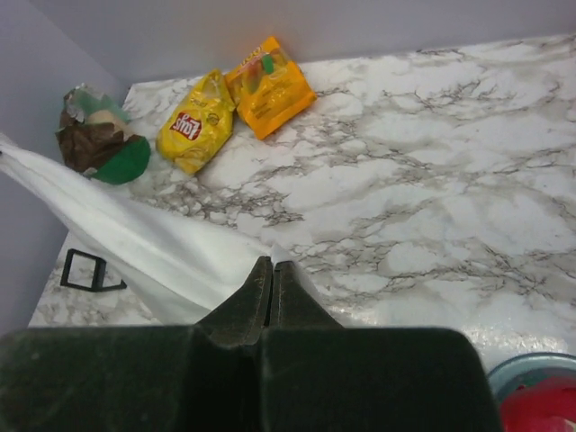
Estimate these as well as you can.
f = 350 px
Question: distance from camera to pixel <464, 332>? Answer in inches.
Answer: 16.9 in

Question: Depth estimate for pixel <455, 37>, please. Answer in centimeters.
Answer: 57.8 cm

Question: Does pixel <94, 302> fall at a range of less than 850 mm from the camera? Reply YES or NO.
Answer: YES

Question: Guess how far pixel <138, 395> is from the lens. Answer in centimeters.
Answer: 3.0 cm

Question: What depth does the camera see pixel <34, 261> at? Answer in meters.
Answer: 0.746 m

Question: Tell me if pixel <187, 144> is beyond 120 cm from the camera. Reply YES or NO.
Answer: NO

